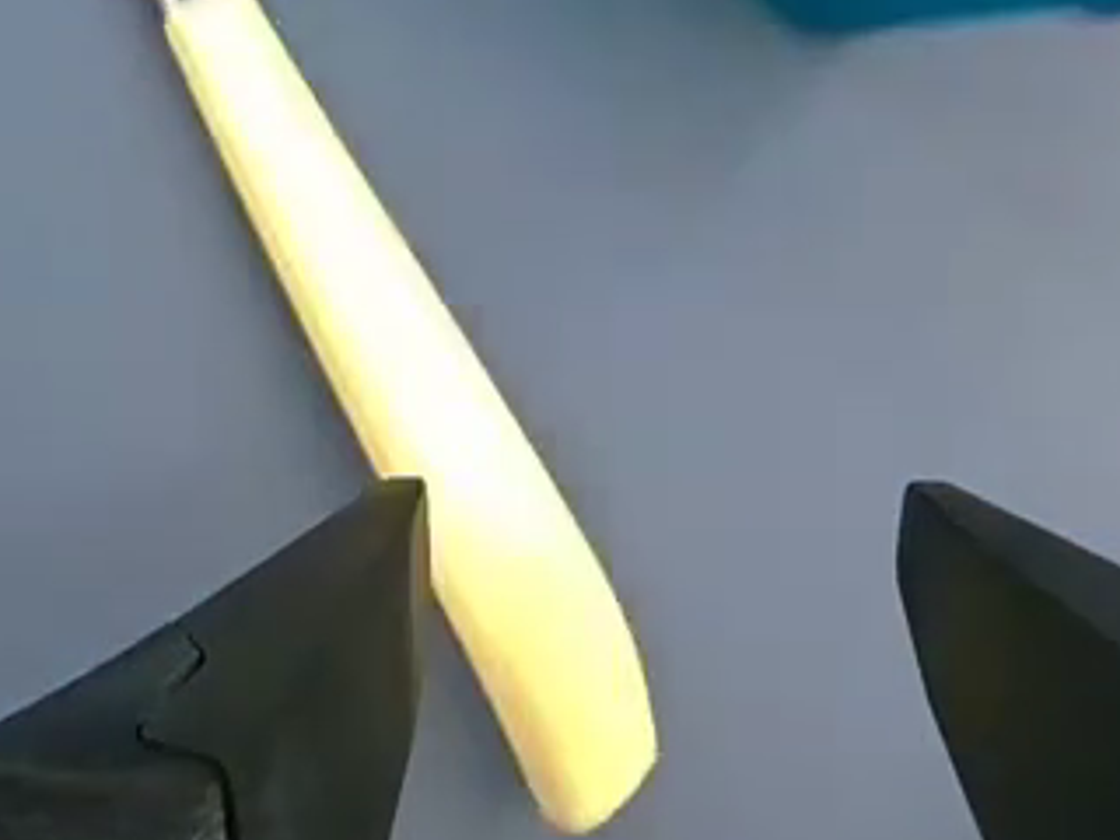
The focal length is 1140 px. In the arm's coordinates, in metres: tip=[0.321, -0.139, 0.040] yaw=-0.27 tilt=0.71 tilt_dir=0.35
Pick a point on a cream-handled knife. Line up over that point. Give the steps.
Cream-handled knife: pixel (400, 390)
Where the gripper would land: (537, 504)
Gap right in the picture ~ -0.015 m
Gap up in the picture ~ 0.012 m
Picture right, in the arm's axes = (cos(yaw), sin(yaw)) = (cos(-0.27), sin(-0.27)) = (0.964, -0.267)
Picture up, in the arm's axes = (-sin(yaw), cos(yaw)) = (0.267, 0.964)
Move = gap right * picture right + gap up * picture up = -0.015 * (0.964, -0.267) + 0.012 * (0.267, 0.964) = (-0.011, 0.016) m
Target = tip + move = (0.321, -0.139) + (-0.011, 0.016) = (0.310, -0.123) m
Distance to move = sqrt((-0.011)**2 + 0.016**2) = 0.019 m
Already lined up (within 0.02 m)? 0.019 < 0.02, so yes
